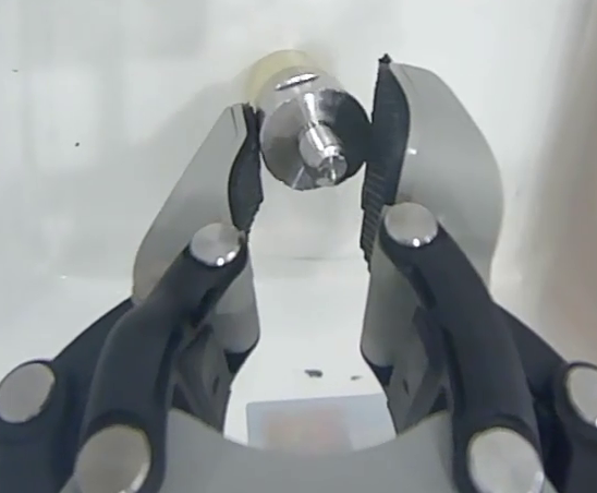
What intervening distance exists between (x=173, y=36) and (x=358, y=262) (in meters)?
0.097

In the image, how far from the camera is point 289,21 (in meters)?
0.140

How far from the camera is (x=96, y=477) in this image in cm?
6.4

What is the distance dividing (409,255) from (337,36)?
0.084 meters

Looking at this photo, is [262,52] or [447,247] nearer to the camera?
[447,247]

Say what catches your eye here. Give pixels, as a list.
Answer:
- small silver metal fitting [311,134]

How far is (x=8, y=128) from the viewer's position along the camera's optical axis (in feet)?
0.483

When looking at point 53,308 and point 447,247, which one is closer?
point 447,247

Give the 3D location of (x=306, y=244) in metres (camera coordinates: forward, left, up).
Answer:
(0.180, -0.002, 0.000)

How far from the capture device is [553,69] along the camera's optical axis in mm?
157

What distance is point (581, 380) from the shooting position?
0.076m

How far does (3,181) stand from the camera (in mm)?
153

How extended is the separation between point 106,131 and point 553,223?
0.490 ft

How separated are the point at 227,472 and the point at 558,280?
0.153 metres

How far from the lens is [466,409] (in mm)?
69

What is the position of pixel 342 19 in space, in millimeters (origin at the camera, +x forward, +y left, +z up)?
(142, -11, 65)

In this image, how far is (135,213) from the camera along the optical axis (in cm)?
16.7
